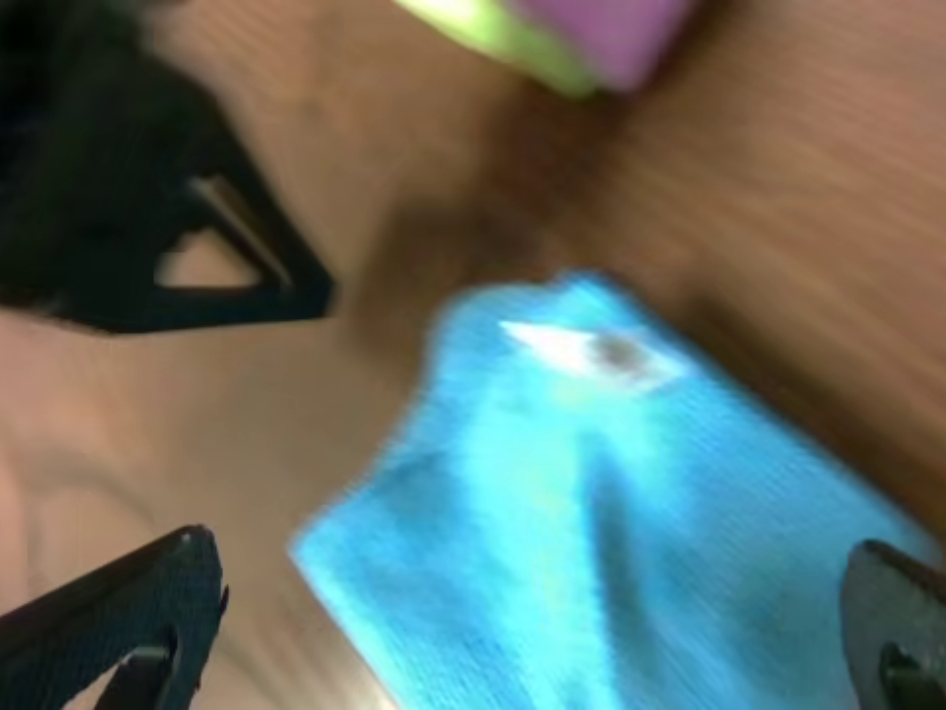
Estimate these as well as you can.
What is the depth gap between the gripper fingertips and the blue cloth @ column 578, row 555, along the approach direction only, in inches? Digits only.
3.2
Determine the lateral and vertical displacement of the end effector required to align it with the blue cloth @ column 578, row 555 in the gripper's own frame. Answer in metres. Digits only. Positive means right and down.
0.015, 0.067
